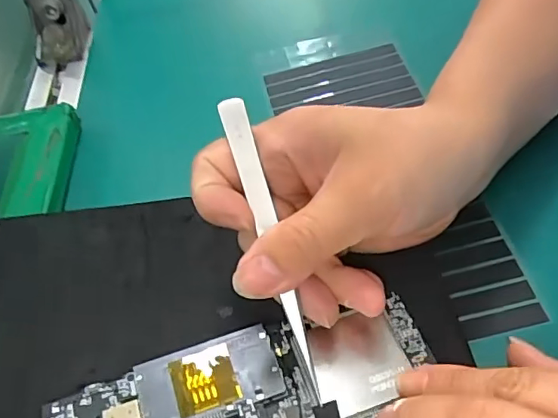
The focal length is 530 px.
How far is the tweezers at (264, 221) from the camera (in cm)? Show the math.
Opposite edges: (229, 99), (320, 400)
Physical size across the view: about 12.7 cm
Size in the image = sqrt((320 - 229)^2 + (400 - 99)^2) = 314 px
Distance from the camera = focal length * physical size / size in the image = 530 * 12.7 / 314 = 21.4 cm
